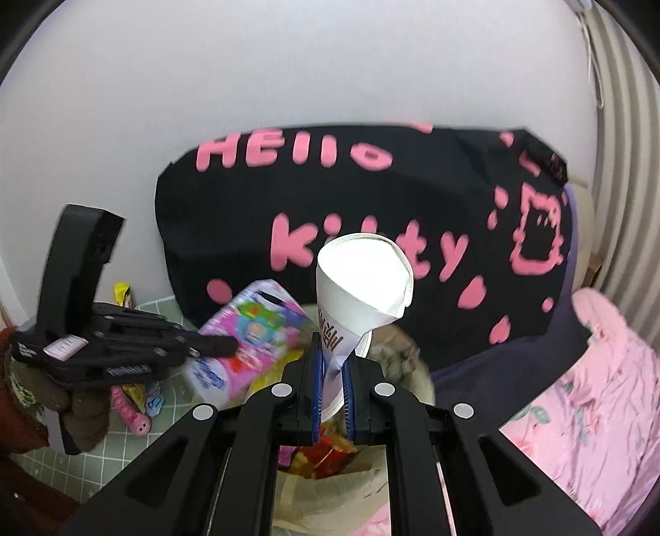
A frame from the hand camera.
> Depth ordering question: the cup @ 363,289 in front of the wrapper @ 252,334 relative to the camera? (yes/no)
Yes.
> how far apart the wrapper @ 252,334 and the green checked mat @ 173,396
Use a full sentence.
The actual distance between the wrapper @ 252,334 and the green checked mat @ 173,396 is close to 24.9 cm.
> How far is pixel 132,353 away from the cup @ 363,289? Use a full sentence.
The segment joining pixel 132,353 and the cup @ 363,289 has a length of 12.7 cm.
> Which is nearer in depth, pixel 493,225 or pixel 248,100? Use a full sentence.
Between pixel 493,225 and pixel 248,100, the one closer to the camera is pixel 248,100.
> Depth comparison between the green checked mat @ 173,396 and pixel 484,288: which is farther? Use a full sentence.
Depth comparison of the green checked mat @ 173,396 and pixel 484,288: the farther is pixel 484,288.
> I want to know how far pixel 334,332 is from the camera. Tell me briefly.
The camera is separated from pixel 334,332 by 10.0 cm.
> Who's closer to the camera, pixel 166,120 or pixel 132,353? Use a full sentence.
Pixel 166,120 and pixel 132,353 differ in depth, and the closer of them is pixel 132,353.
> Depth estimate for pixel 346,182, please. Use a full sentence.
From the viewpoint of this photo, pixel 346,182 is 30.0 cm away.
